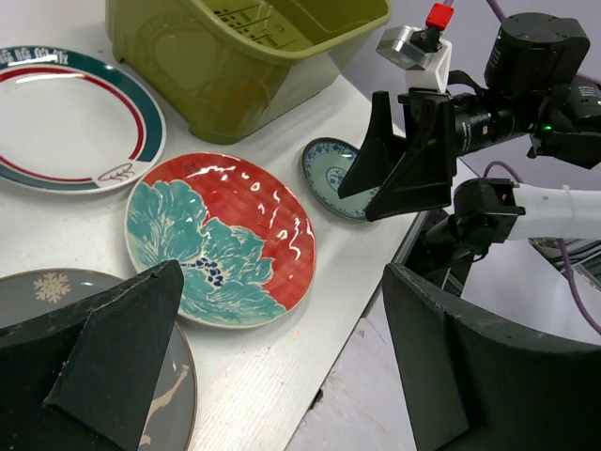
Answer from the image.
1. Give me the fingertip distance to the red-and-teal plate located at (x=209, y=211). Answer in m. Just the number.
0.290
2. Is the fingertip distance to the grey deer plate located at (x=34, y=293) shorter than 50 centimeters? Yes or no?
Yes.
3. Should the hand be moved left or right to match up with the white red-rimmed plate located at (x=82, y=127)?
left
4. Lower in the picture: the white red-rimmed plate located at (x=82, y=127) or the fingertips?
The fingertips.
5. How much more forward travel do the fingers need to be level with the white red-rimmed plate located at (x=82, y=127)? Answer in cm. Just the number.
26.0
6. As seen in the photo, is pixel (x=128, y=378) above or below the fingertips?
Below.
